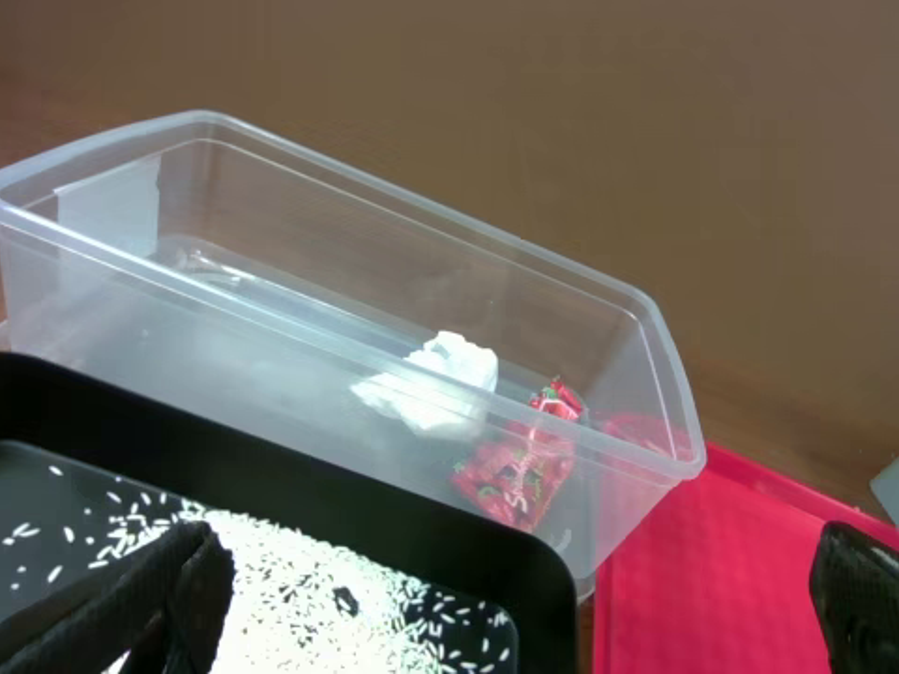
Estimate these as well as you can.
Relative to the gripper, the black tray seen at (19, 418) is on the left.
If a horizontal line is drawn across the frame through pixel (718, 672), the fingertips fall above it.
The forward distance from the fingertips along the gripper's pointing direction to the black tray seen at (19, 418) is 14 cm.
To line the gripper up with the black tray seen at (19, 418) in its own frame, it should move 21 cm to the left and 7 cm down.
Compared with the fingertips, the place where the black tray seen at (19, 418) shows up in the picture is higher.
